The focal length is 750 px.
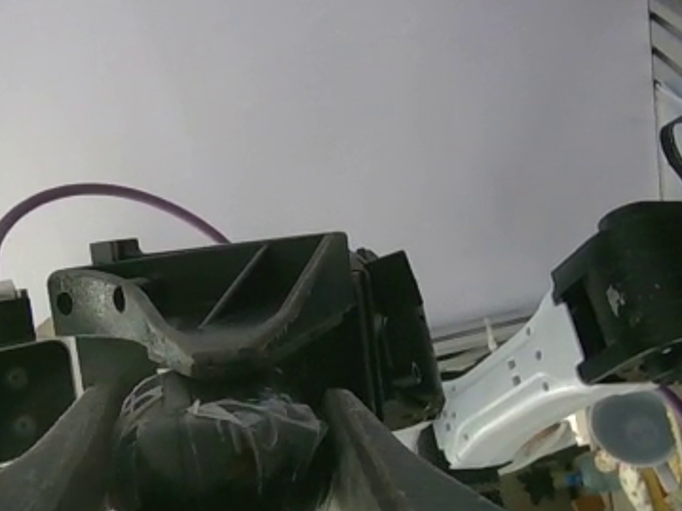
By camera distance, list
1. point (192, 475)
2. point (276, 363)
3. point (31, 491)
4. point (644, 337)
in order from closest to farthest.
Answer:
point (31, 491) → point (192, 475) → point (276, 363) → point (644, 337)

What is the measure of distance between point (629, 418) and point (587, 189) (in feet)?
0.793

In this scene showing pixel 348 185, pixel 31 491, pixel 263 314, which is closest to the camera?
pixel 31 491

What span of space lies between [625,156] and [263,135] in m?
0.331

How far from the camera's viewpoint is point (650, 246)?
1.242 feet

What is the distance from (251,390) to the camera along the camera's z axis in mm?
144

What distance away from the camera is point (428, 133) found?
27.22 inches

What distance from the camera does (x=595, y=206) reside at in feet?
2.448

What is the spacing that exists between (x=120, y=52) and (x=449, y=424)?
0.405 meters

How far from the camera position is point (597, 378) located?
1.299ft

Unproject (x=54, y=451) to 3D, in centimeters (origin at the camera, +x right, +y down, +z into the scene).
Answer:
(-4.0, 2.7, 9.8)

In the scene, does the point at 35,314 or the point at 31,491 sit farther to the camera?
the point at 35,314

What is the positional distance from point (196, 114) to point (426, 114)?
0.205m

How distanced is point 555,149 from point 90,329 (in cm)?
56.9

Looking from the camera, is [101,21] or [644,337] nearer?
[644,337]

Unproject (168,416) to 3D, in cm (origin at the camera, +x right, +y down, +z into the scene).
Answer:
(-2.8, 2.6, 11.7)

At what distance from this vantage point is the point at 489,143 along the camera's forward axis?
702 mm

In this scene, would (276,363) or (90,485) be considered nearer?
(90,485)

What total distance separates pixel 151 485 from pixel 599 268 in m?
0.324

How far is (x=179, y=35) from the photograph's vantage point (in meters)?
0.621

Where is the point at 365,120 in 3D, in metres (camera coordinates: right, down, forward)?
(0.020, -0.120, 0.679)

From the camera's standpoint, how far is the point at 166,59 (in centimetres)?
63.2

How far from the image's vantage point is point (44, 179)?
2.227 ft
